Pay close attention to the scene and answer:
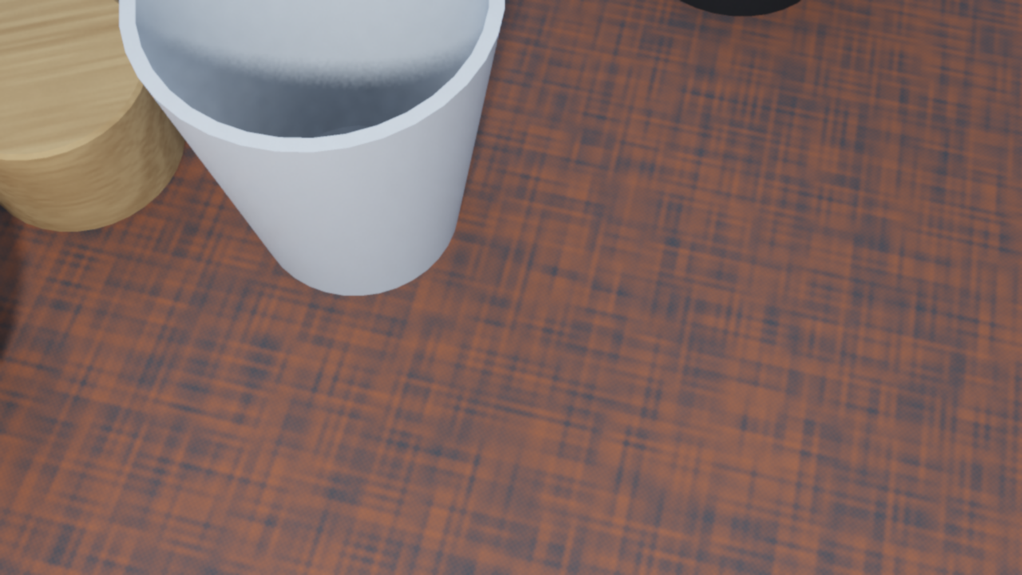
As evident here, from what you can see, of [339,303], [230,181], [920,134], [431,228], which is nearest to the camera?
[230,181]

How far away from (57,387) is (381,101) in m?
0.11

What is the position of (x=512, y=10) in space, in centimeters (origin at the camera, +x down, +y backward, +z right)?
(-8.0, -30.9, 0.0)

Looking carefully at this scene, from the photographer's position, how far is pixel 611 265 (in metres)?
0.27

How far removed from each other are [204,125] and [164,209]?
0.09 meters

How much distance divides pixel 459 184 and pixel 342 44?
5.0cm

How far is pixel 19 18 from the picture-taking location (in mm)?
260

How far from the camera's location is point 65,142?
244 mm

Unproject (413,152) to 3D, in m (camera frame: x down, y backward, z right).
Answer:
(-0.026, -0.202, -0.019)

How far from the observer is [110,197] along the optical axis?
26.5 cm

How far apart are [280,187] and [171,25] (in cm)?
4.6

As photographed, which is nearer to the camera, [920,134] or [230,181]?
[230,181]

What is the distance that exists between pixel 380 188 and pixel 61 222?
0.11 m

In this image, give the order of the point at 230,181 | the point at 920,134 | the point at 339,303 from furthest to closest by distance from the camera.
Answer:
the point at 920,134 > the point at 339,303 > the point at 230,181

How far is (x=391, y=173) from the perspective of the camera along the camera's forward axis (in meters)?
0.21

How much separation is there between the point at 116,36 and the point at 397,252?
0.289ft

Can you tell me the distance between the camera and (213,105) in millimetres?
240

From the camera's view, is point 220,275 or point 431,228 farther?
point 220,275

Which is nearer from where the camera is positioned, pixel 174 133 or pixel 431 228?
pixel 431 228

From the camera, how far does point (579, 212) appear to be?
0.28 m

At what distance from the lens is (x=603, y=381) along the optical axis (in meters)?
0.26

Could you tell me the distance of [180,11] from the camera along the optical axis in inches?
8.75

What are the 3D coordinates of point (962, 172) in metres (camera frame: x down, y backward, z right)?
(-0.031, -0.287, 0.122)
